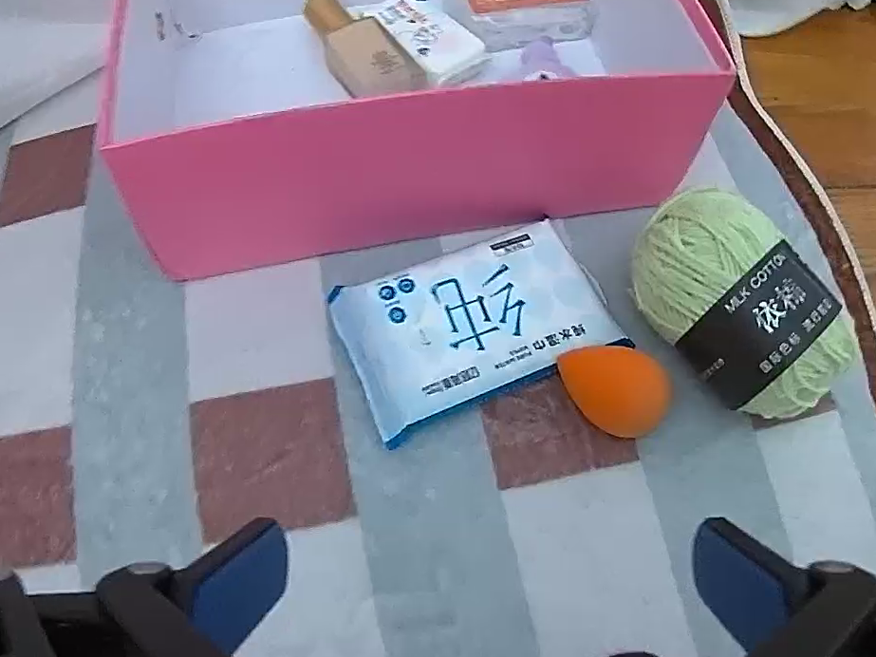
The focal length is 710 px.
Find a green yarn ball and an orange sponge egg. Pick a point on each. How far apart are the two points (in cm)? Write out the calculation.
Green yarn ball: pixel (743, 309), depth ~ 28.8 cm
Orange sponge egg: pixel (615, 390), depth ~ 30.3 cm
Gap in the image plane ~ 6.4 cm
Depth gap = 30.3 - 28.8 = 1.5 cm
Total distance = sqrt(gap in the image plane**2 + depth gap**2) = sqrt(6.4**2 + 1.5**2) = 6.6 cm
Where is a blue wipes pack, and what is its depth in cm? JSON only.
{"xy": [468, 328], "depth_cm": 32.3}
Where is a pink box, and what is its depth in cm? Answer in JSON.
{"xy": [420, 177], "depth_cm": 31.3}
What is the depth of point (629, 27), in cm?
37.8
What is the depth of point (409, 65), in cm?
37.9
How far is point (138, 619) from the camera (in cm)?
7.4
